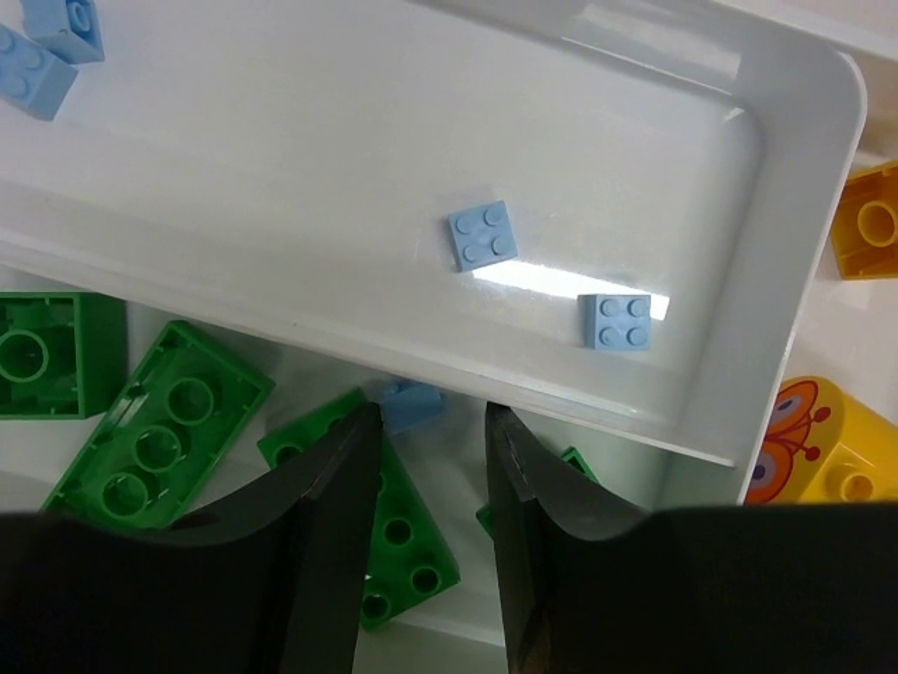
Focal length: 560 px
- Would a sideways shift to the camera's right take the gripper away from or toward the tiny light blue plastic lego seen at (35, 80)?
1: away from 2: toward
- 1
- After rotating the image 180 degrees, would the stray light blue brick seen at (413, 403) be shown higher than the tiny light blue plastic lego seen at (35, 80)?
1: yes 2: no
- 1
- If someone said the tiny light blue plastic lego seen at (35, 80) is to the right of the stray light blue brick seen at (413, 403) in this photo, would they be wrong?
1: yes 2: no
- 1
